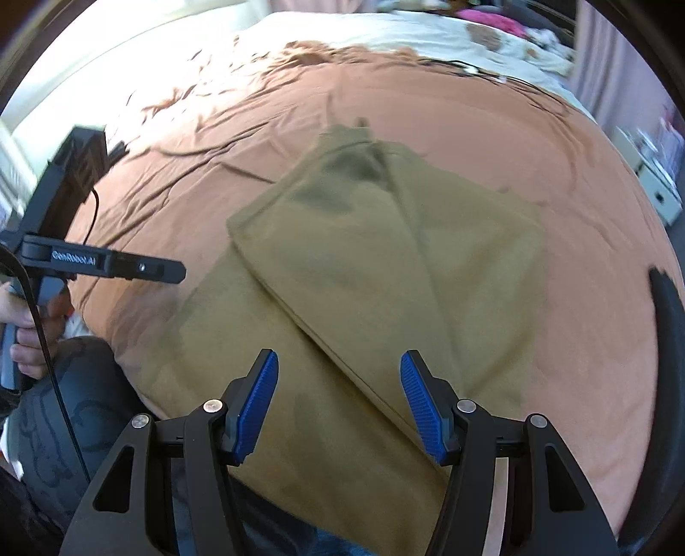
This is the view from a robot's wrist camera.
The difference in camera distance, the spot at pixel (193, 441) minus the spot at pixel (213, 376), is -12 centimetres.
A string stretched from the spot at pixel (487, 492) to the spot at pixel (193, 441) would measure 7 centimetres.
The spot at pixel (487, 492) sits 4 centimetres from the camera.
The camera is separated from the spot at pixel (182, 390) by 17 centimetres.
